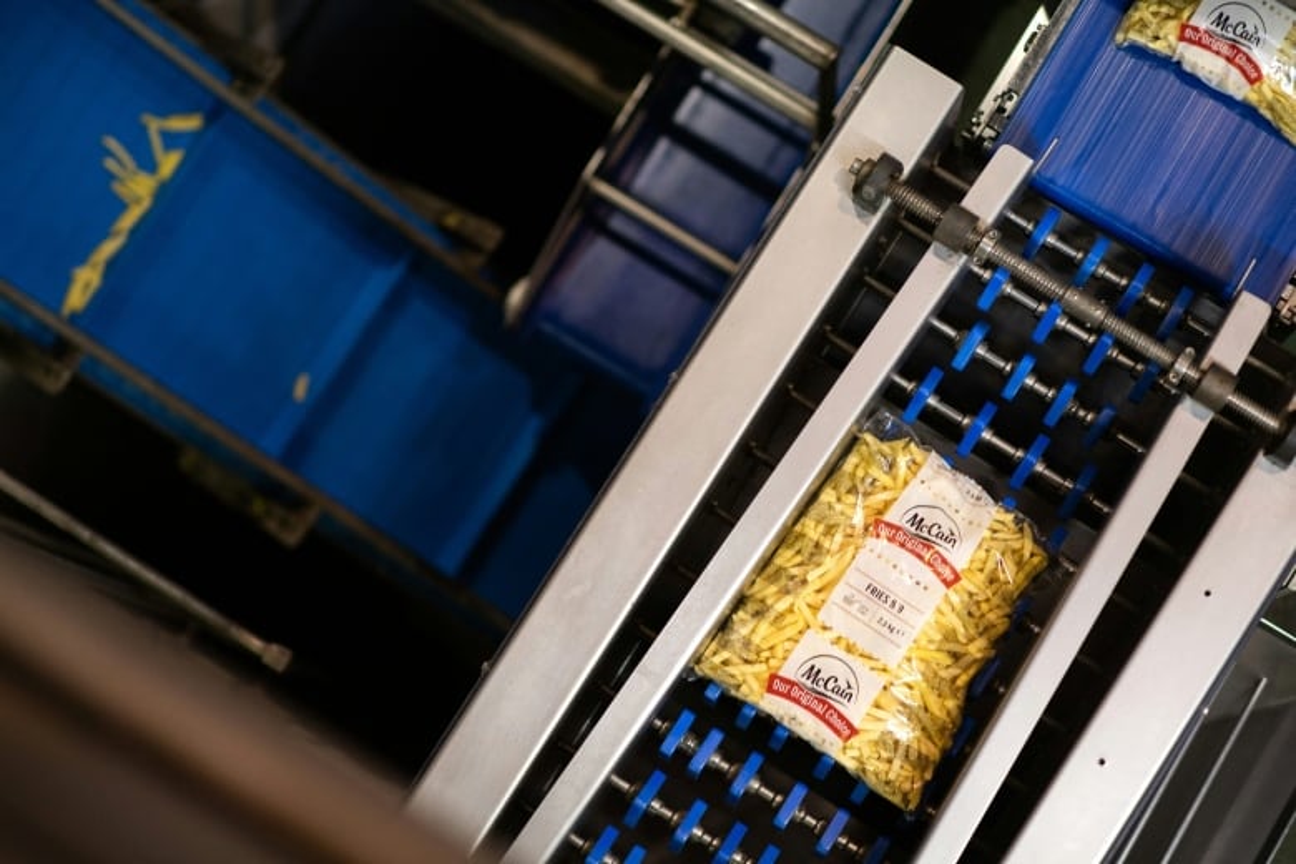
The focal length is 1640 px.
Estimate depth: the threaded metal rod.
~6.4 feet
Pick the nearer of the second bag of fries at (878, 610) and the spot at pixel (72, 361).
The second bag of fries at (878, 610)
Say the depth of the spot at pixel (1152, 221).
~6.8 feet
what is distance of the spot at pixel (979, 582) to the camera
~6.6 feet
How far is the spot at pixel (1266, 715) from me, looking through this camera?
~7.3 feet
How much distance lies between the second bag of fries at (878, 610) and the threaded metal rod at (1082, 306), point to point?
~1.4 feet
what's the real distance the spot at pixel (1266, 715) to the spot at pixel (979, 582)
~1.7 feet
